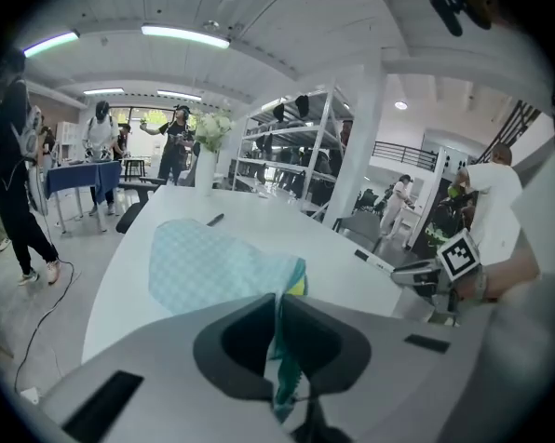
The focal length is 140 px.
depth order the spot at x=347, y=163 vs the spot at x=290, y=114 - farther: spot at x=290, y=114
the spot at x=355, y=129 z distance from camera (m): 1.31
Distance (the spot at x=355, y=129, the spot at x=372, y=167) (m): 6.03
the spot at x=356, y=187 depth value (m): 1.46
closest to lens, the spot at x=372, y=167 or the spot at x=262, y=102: spot at x=262, y=102
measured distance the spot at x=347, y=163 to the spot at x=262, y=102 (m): 3.18
